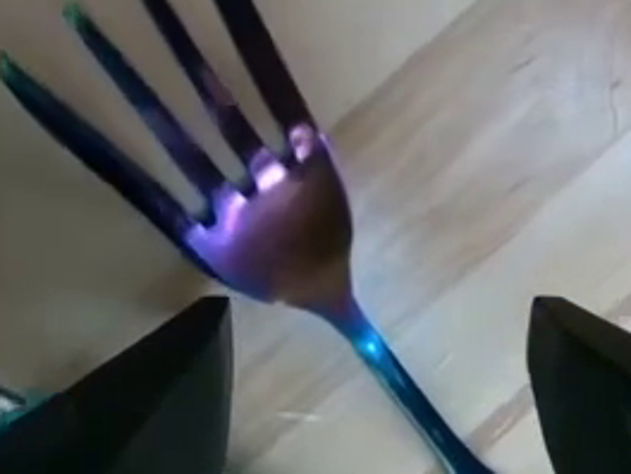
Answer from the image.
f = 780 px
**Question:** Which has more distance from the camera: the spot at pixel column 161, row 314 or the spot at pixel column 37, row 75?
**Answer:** spot at pixel column 161, row 314

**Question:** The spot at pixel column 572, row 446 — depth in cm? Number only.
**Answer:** 9.3

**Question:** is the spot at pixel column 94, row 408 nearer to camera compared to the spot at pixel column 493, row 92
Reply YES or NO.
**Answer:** YES

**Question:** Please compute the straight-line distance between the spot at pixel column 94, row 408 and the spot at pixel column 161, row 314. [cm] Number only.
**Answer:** 4.0

